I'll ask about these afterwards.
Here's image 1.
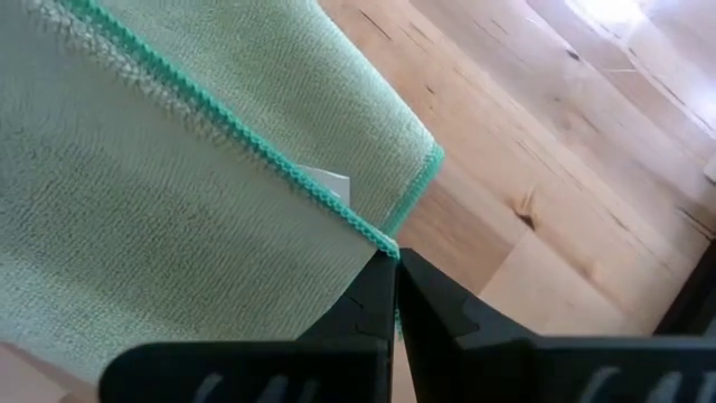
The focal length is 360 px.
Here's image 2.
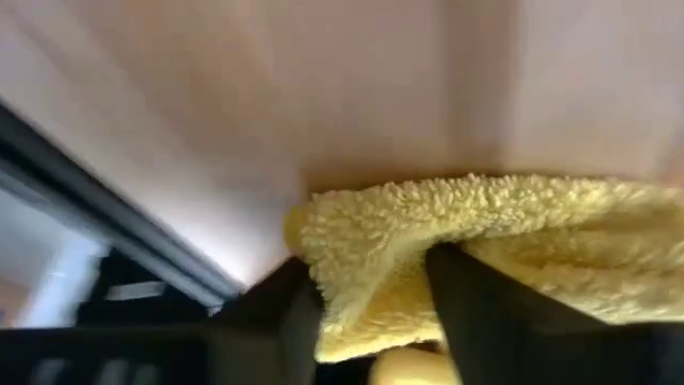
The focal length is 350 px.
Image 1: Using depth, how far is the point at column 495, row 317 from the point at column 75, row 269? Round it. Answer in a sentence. The point at column 495, row 317 and the point at column 75, row 269 are 15 centimetres apart.
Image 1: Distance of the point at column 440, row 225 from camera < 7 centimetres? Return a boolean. False
